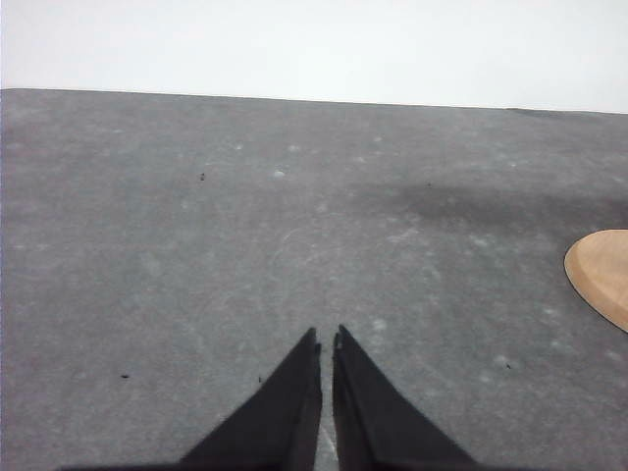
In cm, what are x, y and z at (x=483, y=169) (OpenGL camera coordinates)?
(18.3, 7.7, -52.2)

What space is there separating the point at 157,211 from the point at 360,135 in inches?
11.65

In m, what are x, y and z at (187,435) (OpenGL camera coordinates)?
(-0.067, -0.097, -0.218)

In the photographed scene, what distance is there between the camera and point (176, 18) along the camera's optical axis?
622 millimetres

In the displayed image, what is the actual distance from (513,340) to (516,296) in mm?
47

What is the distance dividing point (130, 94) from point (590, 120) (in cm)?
71.1

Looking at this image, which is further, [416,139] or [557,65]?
[557,65]

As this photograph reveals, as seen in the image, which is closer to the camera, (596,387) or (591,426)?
(591,426)

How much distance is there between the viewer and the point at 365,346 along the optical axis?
275 millimetres

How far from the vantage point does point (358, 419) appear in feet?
0.267

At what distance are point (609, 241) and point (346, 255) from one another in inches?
8.77

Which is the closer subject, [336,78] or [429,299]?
[429,299]

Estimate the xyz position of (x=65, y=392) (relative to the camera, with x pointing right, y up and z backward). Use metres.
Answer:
(-0.136, -0.082, -0.234)

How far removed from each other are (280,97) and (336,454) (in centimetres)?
58.2

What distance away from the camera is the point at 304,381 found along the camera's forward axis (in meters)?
0.095

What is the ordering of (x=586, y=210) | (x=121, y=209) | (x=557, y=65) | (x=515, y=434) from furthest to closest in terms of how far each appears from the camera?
1. (x=557, y=65)
2. (x=586, y=210)
3. (x=121, y=209)
4. (x=515, y=434)

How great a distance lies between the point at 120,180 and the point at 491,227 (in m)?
0.354

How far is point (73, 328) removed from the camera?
27.1 centimetres

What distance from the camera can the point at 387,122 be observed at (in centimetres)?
63.7

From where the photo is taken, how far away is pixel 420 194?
17.91 inches

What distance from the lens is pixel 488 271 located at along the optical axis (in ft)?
1.151

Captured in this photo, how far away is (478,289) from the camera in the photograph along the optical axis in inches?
13.00

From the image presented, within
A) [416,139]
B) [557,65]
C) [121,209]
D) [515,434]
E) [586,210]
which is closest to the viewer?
[515,434]
